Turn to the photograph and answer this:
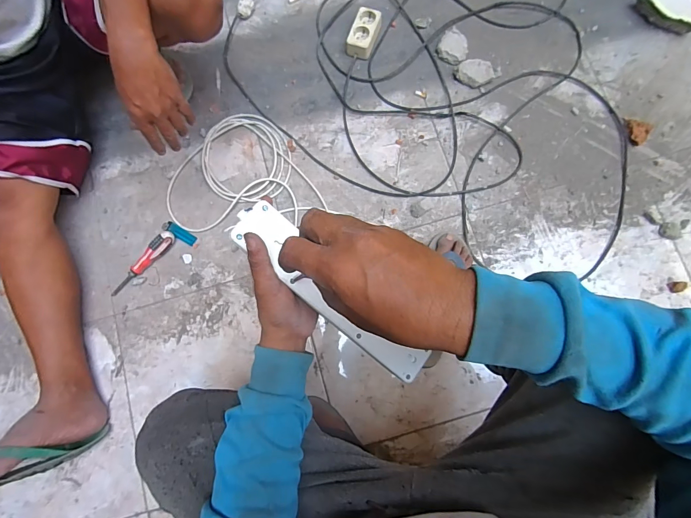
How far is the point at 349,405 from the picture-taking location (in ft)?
2.412

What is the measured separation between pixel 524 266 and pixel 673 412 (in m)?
0.591

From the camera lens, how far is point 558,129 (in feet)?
2.713

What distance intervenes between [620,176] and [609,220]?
111mm

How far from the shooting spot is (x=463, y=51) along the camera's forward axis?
84.4 centimetres

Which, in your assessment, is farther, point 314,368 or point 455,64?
point 455,64

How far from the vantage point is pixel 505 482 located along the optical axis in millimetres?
358

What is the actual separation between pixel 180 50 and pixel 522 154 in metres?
0.843

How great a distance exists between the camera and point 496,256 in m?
0.778

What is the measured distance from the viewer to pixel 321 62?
2.842 ft

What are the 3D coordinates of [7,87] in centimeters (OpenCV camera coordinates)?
(-61.1, -31.1, 65.5)

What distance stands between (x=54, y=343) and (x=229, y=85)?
66.8 cm

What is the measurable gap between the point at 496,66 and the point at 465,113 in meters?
0.143

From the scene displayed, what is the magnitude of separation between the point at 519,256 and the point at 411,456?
1.534 feet

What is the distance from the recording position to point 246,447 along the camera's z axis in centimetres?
36.4

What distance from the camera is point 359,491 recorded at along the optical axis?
403 millimetres

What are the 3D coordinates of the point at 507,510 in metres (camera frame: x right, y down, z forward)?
(0.159, 0.247, 0.355)

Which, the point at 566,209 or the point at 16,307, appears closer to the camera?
the point at 16,307

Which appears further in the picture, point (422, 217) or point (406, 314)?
point (422, 217)

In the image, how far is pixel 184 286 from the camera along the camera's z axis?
2.577ft

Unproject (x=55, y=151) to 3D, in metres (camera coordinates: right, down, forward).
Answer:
(-0.574, -0.212, 0.716)

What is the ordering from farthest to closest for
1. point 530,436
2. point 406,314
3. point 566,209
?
point 566,209
point 530,436
point 406,314

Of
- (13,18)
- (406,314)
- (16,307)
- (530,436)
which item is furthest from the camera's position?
(16,307)
